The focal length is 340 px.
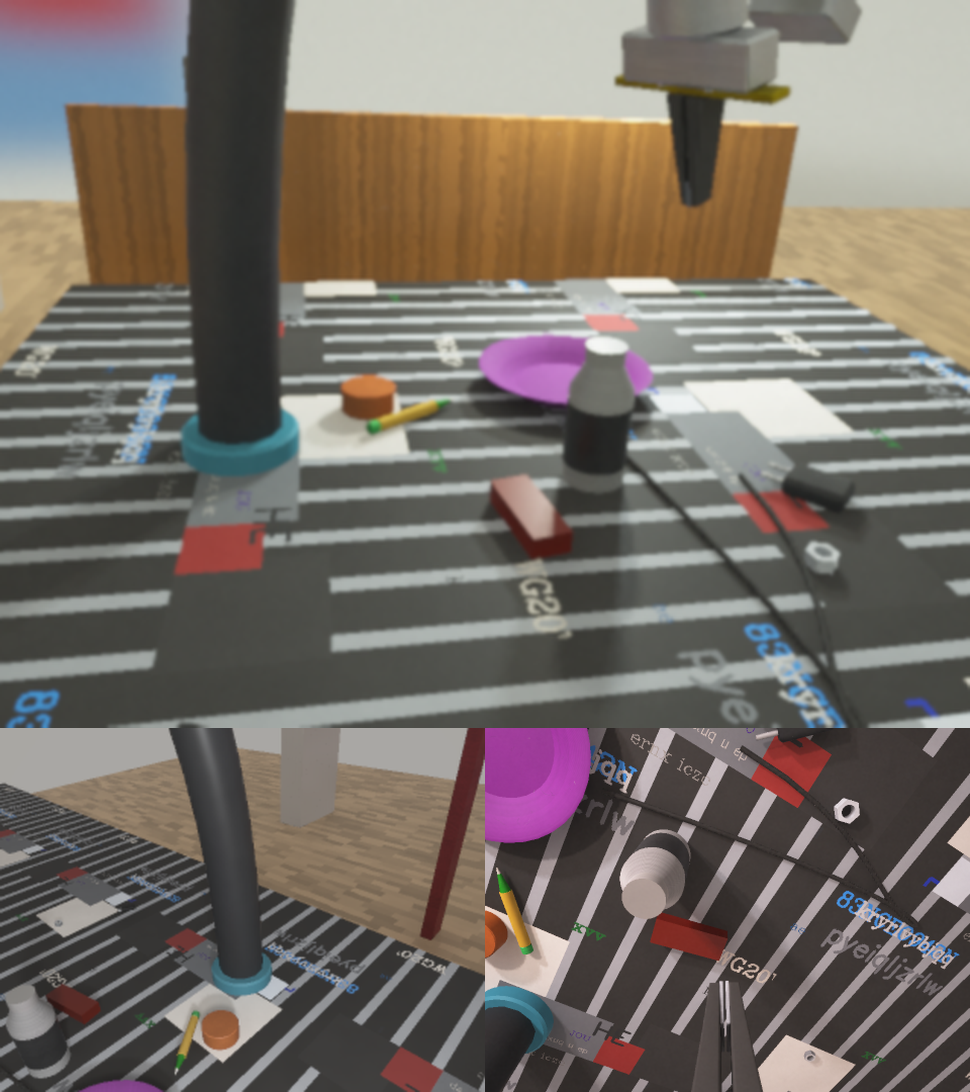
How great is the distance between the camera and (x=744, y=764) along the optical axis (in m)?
0.302

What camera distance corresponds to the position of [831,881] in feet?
1.151

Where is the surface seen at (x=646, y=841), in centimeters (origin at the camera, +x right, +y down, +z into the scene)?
(-6.8, -5.8, 28.8)

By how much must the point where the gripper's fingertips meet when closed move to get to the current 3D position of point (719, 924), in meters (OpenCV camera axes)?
(-0.008, -0.016, 0.240)

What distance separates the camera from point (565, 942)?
371mm

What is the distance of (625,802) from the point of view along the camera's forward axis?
311 millimetres

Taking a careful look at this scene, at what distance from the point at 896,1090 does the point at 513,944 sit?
21.07 inches

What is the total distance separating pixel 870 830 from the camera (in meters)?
0.330

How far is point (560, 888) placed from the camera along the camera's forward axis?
13.55 inches

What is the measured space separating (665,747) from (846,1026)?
0.380m

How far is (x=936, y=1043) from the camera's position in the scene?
45.3 cm

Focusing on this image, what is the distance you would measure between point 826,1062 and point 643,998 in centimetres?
26.1

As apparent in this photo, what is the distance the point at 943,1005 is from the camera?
42.5 centimetres

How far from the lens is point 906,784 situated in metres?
0.314

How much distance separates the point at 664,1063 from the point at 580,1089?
0.414ft

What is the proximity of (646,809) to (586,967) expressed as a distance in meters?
0.192

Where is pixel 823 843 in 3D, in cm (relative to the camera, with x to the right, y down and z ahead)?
(9.3, -6.4, 33.4)

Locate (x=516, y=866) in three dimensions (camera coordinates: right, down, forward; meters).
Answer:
(-0.206, -0.043, 0.333)

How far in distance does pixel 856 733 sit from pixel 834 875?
127 millimetres
